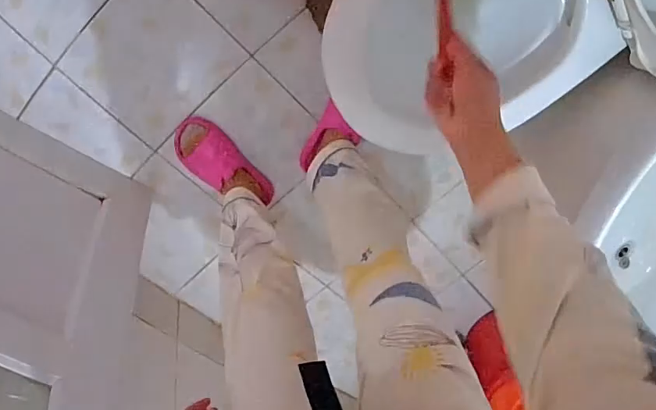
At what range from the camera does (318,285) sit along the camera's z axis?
1.287 meters

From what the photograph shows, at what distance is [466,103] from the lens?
1.489ft

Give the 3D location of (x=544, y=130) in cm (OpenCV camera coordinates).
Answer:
(34.1, -12.1, 69.9)

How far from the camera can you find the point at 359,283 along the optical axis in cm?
68.6

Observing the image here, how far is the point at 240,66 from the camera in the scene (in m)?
0.954

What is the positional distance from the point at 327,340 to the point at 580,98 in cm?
89.9

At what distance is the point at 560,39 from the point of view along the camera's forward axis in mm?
650

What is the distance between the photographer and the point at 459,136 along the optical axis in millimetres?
453

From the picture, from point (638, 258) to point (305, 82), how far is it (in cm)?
119.8

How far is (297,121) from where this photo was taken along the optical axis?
1.024 metres

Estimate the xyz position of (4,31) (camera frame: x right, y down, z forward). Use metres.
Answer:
(-0.679, -0.362, 0.787)

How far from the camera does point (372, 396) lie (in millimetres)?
600

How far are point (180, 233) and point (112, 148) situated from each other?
0.279m

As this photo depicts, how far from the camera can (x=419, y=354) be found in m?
0.595

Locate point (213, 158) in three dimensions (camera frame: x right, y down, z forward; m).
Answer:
(-0.251, -0.102, 1.028)
